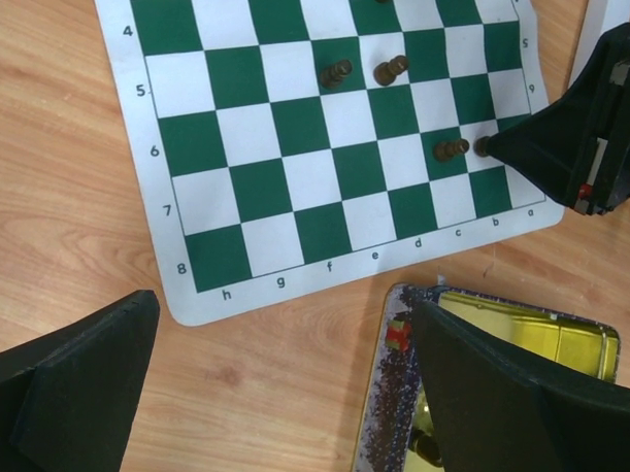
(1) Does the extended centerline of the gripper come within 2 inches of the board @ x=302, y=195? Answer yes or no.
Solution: No
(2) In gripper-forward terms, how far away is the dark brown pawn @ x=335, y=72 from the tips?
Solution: 0.191 metres
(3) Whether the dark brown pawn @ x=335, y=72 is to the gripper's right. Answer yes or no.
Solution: Yes
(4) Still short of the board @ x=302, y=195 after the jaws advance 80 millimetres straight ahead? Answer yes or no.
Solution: Yes
